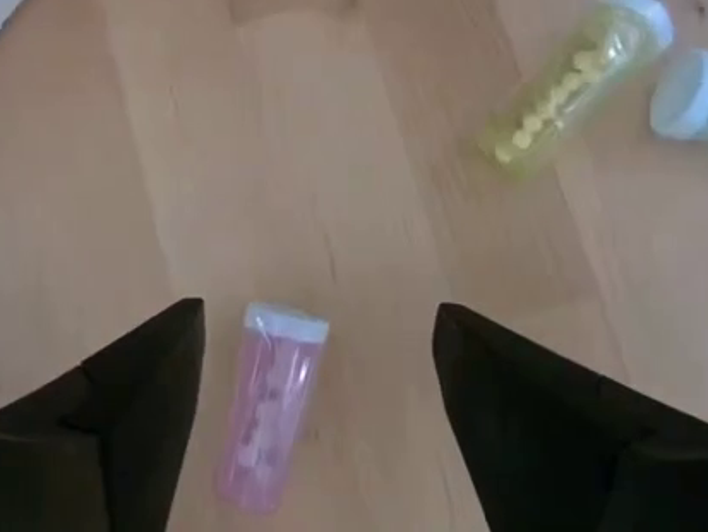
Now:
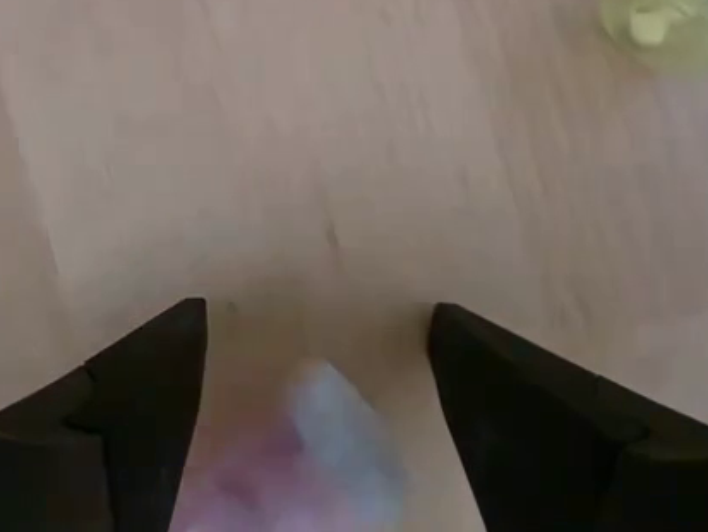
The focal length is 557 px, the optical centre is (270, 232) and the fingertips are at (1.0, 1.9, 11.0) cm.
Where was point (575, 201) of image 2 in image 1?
[470, 246]
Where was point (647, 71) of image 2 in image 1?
[508, 177]
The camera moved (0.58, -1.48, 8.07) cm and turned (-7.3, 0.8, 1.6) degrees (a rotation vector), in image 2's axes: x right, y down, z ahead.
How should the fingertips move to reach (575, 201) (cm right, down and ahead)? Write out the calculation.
Same point in image 1: (470, 246)
Lens distortion: small
Without the rotation = (470, 246) rotated by (7.3, -0.8, -1.6) degrees = (462, 169)
Parallax in x = 462 - 575 = -113 px
Pixels from centre = 462 - 270 = 192 px
Depth = (focal length * move right - pixels from centre * move ahead) / parallax = (557 * 0.58 - 192 * 8.07) / (-113) = (323.06 - 1549.44) / (-113) = -1226.38 / (-113) = 10.9 cm
Right of the camera = (x - centre x) * depth / focal length = (575 - 270) * 10.9 / 557 = 6.0 cm
Down from the camera = (y - centre y) * depth / focal length = (201 - 232) * 10.9 / 557 = -0.6 cm
Offset = (right, down, depth) - fingertips = (6.0, -0.6, 10.9) - (1.0, 1.9, 11.0) = (5.0, -2.5, -0.1) cm
Between the fingers? no
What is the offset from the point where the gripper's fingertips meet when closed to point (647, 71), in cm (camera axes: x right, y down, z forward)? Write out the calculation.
Same point in image 1: (508, 177)
Lens distortion: small
Without the rotation = (508, 177) rotated by (7.3, -0.8, -1.6) degrees = (501, 98)
Parallax in x = 501 - 647 = -146 px
Pixels from centre = 501 - 270 = 231 px
Depth = (focal length * move right - pixels from centre * move ahead) / parallax = (557 * 0.58 - 231 * 8.07) / (-146) = (323.06 - 1864.17) / (-146) = -1541.11 / (-146) = 10.6 cm
Right of the camera = (x - centre x) * depth / focal length = (647 - 270) * 10.6 / 557 = 7.2 cm
Down from the camera = (y - centre y) * depth / focal length = (71 - 232) * 10.6 / 557 = -3.1 cm
Offset = (right, down, depth) - fingertips = (7.2, -3.1, 10.6) - (1.0, 1.9, 11.0) = (6.2, -5.0, -0.4) cm
Between the fingers? no
